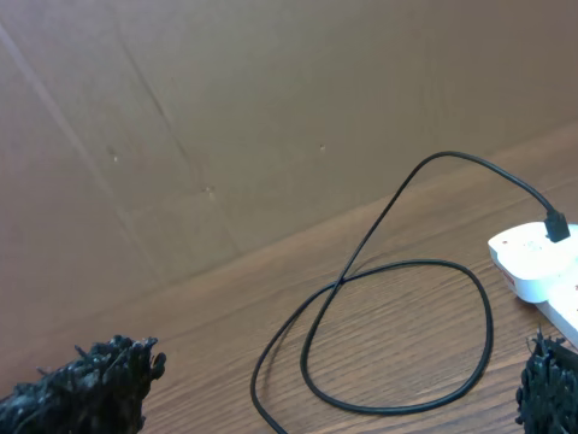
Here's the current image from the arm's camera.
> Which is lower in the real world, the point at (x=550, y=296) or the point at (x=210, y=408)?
the point at (x=210, y=408)
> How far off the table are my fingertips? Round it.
0.19 m
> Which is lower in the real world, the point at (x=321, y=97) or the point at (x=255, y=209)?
the point at (x=255, y=209)
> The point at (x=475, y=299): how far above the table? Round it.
0.00 m
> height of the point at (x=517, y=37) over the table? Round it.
0.15 m
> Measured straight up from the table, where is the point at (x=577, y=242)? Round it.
0.06 m
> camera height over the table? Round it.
0.26 m
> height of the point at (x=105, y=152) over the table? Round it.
0.24 m
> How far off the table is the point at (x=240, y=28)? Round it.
0.31 m
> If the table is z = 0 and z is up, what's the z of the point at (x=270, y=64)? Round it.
0.25 m
